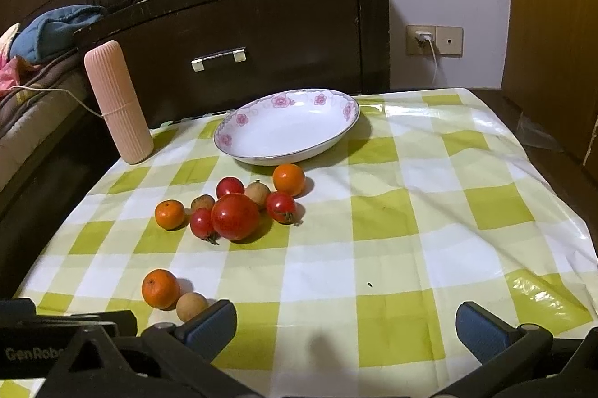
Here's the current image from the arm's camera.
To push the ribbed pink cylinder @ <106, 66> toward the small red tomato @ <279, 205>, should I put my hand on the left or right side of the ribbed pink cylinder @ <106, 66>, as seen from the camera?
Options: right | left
left
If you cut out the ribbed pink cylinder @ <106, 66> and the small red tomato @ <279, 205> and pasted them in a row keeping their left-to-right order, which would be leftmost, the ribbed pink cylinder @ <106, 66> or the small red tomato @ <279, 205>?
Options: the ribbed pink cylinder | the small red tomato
the ribbed pink cylinder
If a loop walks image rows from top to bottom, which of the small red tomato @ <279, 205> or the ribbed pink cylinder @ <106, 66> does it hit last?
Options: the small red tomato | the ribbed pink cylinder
the small red tomato
